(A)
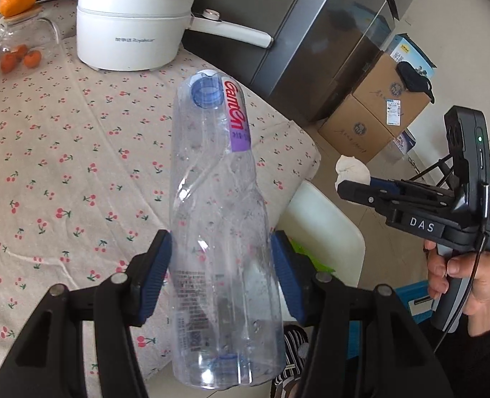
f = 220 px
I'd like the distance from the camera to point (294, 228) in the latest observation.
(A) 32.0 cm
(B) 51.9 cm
B
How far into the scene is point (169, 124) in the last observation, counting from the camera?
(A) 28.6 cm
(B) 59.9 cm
A
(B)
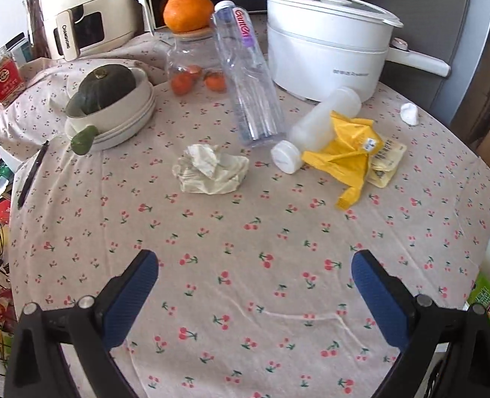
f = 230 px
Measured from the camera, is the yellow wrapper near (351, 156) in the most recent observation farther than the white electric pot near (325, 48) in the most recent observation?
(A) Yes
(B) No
B
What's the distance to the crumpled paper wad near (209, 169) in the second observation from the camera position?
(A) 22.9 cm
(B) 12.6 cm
A
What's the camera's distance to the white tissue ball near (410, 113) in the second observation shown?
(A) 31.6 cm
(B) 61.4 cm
A
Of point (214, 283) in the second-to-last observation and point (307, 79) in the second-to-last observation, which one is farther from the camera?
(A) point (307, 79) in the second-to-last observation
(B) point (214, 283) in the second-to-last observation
A
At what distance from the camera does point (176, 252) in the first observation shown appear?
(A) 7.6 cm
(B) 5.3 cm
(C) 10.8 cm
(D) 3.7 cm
C
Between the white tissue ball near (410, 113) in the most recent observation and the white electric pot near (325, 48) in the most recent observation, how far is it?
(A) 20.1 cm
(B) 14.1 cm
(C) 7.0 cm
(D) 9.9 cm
A
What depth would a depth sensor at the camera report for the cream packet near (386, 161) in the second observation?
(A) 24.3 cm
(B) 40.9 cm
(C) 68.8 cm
A
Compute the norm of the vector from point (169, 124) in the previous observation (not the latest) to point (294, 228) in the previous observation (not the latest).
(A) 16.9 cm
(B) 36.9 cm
B
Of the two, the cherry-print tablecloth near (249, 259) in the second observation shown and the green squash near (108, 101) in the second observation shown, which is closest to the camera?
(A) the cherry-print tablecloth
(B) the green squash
A
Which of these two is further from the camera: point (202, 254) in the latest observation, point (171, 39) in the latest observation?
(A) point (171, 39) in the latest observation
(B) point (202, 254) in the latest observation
A
